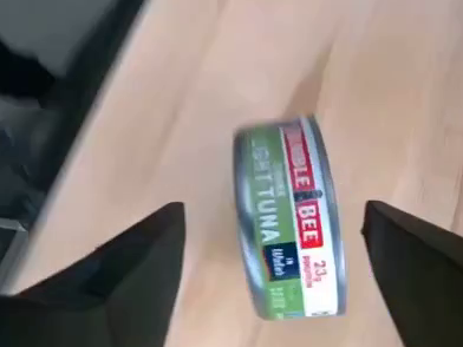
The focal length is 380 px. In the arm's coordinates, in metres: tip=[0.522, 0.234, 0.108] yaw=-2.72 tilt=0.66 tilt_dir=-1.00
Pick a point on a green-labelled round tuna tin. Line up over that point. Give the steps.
Green-labelled round tuna tin: pixel (289, 218)
Going straight down, the gripper lands at: (280, 224)
Offset right in the picture ≈ 0.003 m
Offset up in the picture ≈ 0.002 m
Picture right, in the arm's axes = (cos(yaw), sin(yaw)) = (cos(-2.72), sin(-2.72)) = (-0.912, -0.409)
Picture up, in the arm's axes = (-sin(yaw), cos(yaw)) = (0.409, -0.912)
Move = offset right · picture right + offset up · picture up = 0.003 · (-0.912, -0.409) + 0.002 · (0.409, -0.912) = (-0.002, -0.003) m
Goal = tip + move = (0.522, 0.234) + (-0.002, -0.003) = (0.520, 0.231) m
Length of the move = √((-0.002)² + (-0.003)²) = 0.004 m
Already lined up (within 0.02 m)? 0.004 < 0.02, so yes
